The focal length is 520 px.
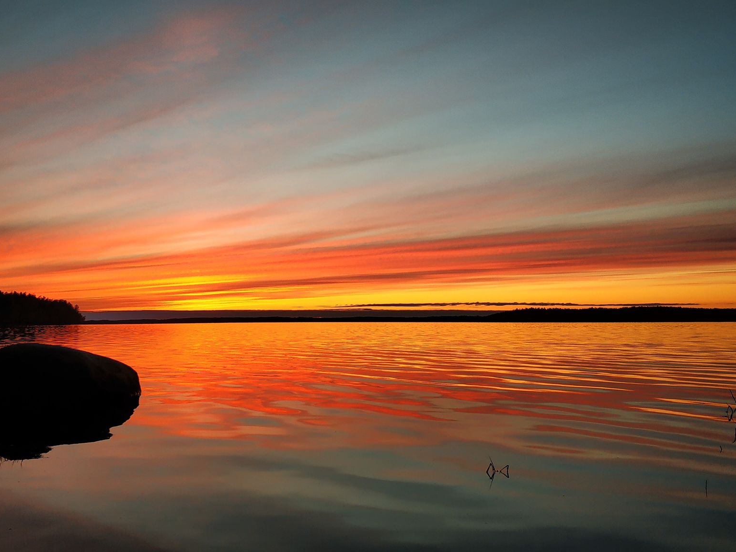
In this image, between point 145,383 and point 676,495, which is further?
point 145,383

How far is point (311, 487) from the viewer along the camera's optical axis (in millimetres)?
6979

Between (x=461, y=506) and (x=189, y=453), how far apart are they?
469 centimetres

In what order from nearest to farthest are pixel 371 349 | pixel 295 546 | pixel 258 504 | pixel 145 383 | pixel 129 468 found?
pixel 295 546, pixel 258 504, pixel 129 468, pixel 145 383, pixel 371 349

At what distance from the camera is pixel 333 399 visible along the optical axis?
14.4m

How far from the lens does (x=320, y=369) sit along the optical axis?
22012 millimetres

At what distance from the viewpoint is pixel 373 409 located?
1288cm

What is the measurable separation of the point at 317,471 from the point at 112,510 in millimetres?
2937

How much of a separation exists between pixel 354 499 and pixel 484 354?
24047mm

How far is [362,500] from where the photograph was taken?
21.3 feet

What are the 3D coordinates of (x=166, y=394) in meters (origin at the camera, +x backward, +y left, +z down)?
(-15.09, 6.02, 3.55)

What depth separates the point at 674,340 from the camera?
42.4 m

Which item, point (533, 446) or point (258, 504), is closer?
point (258, 504)

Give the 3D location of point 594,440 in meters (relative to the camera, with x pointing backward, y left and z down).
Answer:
(-9.91, -4.07, 2.99)

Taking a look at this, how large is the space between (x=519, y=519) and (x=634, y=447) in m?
4.46

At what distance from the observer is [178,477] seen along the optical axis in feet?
23.6

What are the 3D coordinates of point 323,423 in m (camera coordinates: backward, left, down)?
(-11.24, 0.99, 3.19)

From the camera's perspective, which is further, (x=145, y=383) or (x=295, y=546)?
(x=145, y=383)

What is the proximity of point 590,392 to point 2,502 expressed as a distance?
1450 centimetres

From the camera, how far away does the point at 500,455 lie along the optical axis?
8.83 metres

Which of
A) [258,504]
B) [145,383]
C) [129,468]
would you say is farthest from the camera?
[145,383]

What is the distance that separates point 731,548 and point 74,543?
21.0 ft

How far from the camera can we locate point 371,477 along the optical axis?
748 centimetres
